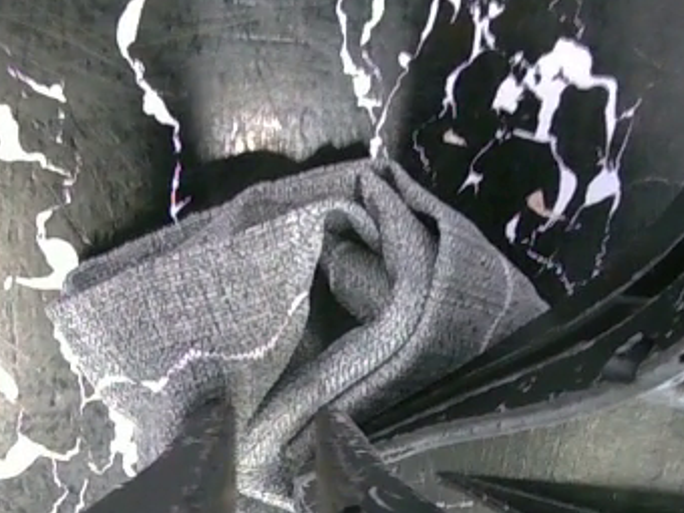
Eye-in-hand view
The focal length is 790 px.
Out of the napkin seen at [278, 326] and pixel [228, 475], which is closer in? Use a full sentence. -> Between pixel [228, 475] and the napkin seen at [278, 326], the nearer to the camera turns out to be pixel [228, 475].
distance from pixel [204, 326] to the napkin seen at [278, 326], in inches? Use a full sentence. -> The segment joining pixel [204, 326] and the napkin seen at [278, 326] has a length of 0.5 inches.
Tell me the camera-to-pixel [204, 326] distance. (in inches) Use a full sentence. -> From the viewpoint of this photo, pixel [204, 326] is 5.6 inches away.
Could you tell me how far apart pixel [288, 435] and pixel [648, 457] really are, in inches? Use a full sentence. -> distance from pixel [288, 435] to pixel [648, 457] is roughly 2.5 inches
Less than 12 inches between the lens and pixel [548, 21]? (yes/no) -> yes
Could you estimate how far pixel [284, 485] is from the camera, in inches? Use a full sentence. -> The distance from the camera to pixel [284, 485] is 6.0 inches.
